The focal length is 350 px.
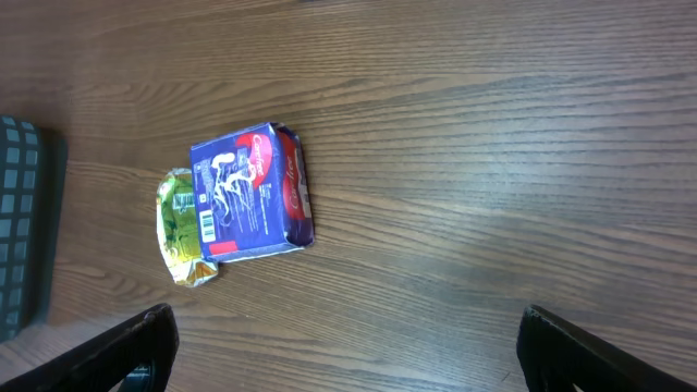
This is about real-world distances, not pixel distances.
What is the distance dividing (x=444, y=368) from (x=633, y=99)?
0.914ft

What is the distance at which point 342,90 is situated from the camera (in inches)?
14.98

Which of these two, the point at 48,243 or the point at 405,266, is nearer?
the point at 405,266

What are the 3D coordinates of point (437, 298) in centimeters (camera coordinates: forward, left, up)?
(33.4, -8.7, -9.9)

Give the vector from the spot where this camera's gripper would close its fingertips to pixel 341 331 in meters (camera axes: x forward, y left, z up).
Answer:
(0.278, 0.004, -0.110)

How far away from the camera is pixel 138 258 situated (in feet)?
1.65

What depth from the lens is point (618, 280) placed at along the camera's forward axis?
27.7cm

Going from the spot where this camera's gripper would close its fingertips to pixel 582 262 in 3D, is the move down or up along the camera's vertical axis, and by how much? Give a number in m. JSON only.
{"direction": "down", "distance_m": 0.022}

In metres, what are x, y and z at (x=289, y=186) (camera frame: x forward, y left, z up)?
(0.350, 0.055, 0.007)

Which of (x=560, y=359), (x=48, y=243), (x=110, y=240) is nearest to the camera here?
(x=560, y=359)

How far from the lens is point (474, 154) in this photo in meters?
0.32

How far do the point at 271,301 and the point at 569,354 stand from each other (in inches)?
14.63

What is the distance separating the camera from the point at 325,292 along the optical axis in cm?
38.1

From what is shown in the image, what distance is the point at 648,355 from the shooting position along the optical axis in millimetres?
268

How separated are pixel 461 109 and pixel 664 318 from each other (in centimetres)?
22.8

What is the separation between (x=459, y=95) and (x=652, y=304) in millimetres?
228

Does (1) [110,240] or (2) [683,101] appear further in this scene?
(1) [110,240]

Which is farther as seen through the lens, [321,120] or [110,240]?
[110,240]

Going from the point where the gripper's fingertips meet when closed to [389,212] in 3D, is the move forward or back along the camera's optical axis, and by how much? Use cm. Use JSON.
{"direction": "forward", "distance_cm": 26.0}

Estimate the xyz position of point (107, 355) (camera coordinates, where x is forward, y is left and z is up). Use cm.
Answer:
(6.9, 4.7, -3.2)

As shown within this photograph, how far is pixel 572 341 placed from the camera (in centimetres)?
7.2

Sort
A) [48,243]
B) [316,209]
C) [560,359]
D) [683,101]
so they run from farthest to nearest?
[48,243] → [316,209] → [683,101] → [560,359]

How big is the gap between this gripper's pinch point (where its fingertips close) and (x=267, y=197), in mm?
267

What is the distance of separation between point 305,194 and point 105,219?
1.187 feet

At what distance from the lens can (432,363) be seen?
0.33 metres

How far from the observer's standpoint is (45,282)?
58.4cm

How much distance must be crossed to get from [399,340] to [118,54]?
56.9cm
